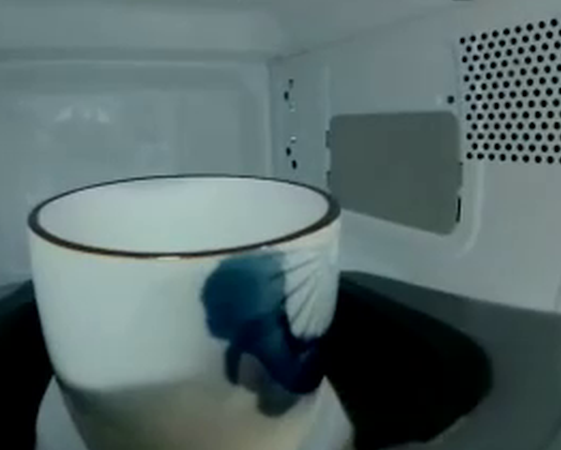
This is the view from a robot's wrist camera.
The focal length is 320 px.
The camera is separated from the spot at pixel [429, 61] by 0.182m.
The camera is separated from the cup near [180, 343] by 0.068m.
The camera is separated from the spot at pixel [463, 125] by 0.179m.
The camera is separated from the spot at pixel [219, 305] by 0.068m.
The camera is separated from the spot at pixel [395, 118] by 0.216m.
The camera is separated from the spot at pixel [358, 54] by 0.224m.
